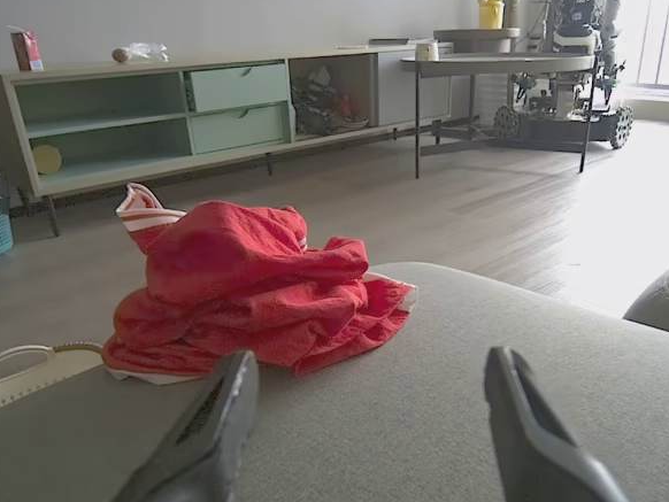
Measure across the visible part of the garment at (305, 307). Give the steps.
Actual size ≈ 19.6 cm
Edges: (147, 283), (402, 323)
Apparent size = √((402 − 147)² + (323 − 283)²) = 258 px
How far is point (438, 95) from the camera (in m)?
2.890
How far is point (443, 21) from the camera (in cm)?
313.4
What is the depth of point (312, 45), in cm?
265.3
